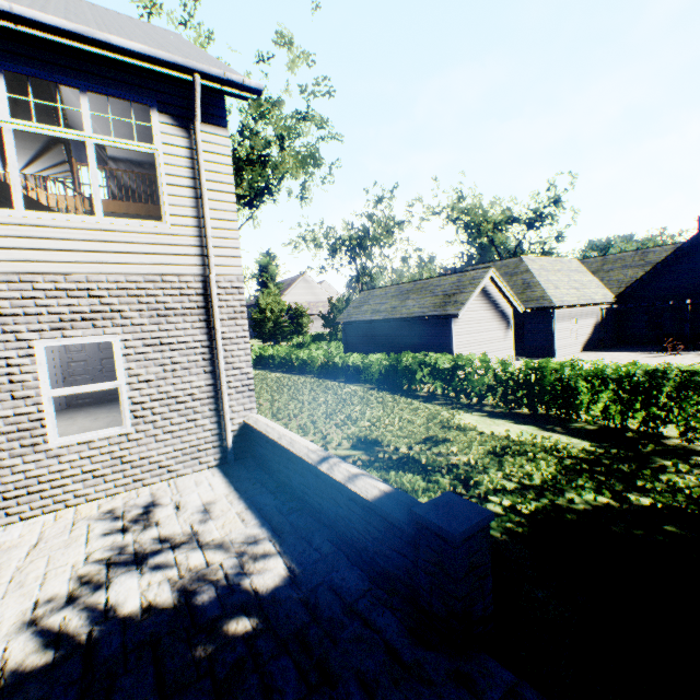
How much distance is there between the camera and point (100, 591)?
3518mm

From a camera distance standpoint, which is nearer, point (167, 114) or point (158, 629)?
point (158, 629)

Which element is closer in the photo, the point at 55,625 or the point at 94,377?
the point at 55,625

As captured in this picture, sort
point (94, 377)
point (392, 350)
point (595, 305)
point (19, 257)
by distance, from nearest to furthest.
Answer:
1. point (19, 257)
2. point (94, 377)
3. point (392, 350)
4. point (595, 305)

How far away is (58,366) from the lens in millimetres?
13016

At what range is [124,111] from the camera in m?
11.2

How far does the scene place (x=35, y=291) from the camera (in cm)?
503

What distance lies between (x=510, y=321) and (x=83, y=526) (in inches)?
808

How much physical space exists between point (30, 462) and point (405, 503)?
17.9ft

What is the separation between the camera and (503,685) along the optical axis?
2.36 m

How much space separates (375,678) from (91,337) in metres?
5.68

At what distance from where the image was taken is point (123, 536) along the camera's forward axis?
4.45 meters

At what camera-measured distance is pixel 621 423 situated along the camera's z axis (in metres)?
9.16

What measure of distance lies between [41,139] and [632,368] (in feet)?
49.1

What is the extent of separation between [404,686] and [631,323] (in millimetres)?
33812

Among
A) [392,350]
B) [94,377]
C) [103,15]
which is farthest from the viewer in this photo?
[392,350]

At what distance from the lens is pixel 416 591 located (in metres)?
2.99

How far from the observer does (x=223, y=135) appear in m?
6.40

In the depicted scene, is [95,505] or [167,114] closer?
[95,505]

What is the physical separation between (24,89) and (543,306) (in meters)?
25.2

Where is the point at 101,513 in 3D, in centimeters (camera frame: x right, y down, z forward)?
(-361, 237, 508)

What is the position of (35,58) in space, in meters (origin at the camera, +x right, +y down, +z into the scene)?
(-4.46, -4.13, 4.96)

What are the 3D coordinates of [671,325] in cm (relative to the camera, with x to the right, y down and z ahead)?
(2365, -181, 2578)
